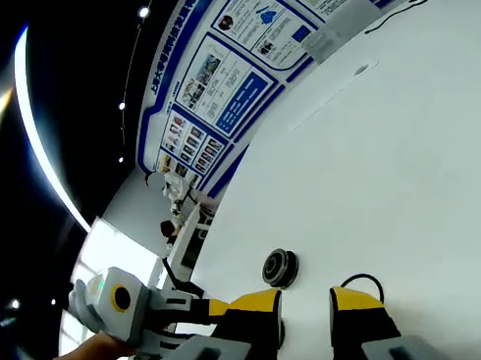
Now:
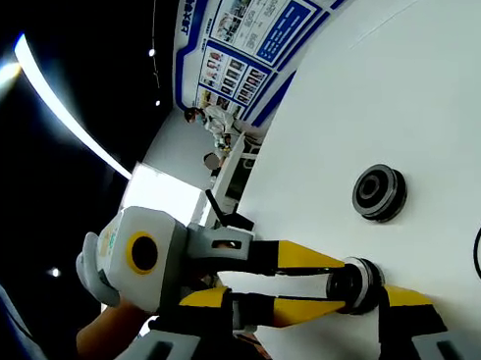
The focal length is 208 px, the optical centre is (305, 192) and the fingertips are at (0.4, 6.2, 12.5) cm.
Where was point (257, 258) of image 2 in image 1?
[196, 310]
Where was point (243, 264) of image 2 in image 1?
[188, 315]
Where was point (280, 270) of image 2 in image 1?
[212, 318]
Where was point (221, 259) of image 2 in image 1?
[172, 310]
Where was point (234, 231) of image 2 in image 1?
[182, 293]
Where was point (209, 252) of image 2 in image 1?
[164, 306]
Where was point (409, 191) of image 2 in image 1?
[300, 266]
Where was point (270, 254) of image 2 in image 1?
[204, 307]
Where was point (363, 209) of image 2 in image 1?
[267, 280]
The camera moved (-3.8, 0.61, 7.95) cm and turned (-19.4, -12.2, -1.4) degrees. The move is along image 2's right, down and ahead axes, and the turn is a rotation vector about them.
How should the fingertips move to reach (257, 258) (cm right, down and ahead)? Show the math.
Same point in image 1: (196, 310)
Lens distortion: too large to triangulate
Depth ≈ 14.1 cm
Right of the camera ≈ -3.4 cm
Down from the camera ≈ 4.8 cm
Offset = (right, down, depth) - fingertips = (-3.4, 4.8, 14.1) - (0.4, 6.2, 12.5) = (-3.8, -1.4, 1.6) cm
If I closed now, would that point be between the fingertips? no
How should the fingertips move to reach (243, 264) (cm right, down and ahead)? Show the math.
Same point in image 1: (188, 315)
Lens distortion: too large to triangulate
Depth ≈ 13.9 cm
Right of the camera ≈ -4.4 cm
Down from the camera ≈ 5.2 cm
Offset = (right, down, depth) - fingertips = (-4.4, 5.2, 13.9) - (0.4, 6.2, 12.5) = (-4.8, -1.0, 1.4) cm
If I closed now, would that point be between the fingertips? maybe
